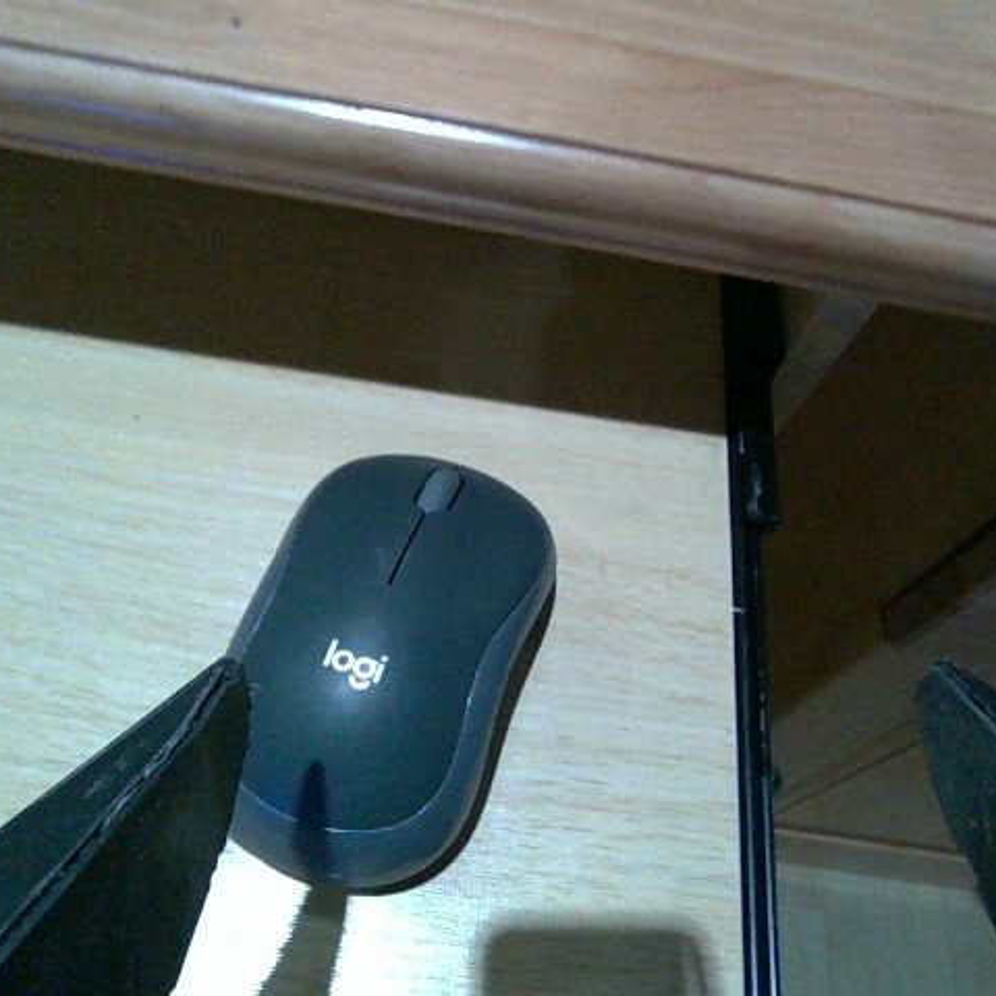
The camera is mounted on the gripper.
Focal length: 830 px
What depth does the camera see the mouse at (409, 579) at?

17.0 cm

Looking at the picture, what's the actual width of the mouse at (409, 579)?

5.6 cm

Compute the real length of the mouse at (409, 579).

9.0 cm

